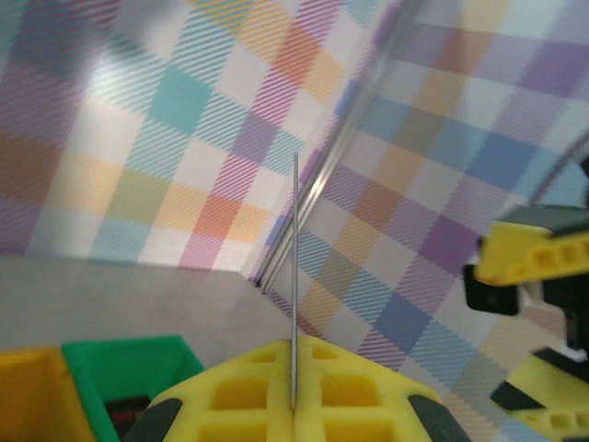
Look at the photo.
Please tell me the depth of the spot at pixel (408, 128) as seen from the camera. 770mm
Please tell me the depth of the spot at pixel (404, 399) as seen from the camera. 62mm
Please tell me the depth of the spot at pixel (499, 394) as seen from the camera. 213mm
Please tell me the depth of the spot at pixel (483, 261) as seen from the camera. 201mm
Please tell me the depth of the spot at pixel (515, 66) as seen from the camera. 662mm
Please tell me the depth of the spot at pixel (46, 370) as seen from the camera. 280mm
